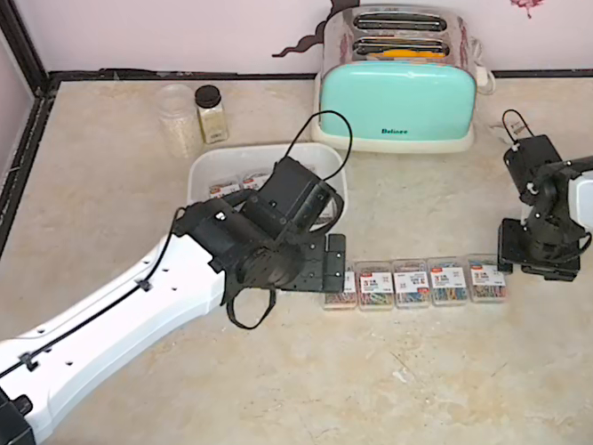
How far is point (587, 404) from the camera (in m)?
0.851
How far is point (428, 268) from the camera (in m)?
0.956
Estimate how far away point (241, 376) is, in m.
0.879
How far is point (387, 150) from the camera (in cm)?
110.8
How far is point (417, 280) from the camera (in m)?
0.931
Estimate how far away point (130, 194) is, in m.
1.079
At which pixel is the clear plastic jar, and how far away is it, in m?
(179, 119), 1.048 m
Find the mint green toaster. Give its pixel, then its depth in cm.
(399, 77), 99.3 cm
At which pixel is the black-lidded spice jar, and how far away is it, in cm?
(214, 124), 109.2 cm
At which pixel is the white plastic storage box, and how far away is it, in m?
(209, 176), 1.024 m
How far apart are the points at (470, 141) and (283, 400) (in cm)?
52.2
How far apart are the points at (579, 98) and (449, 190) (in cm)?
35.2
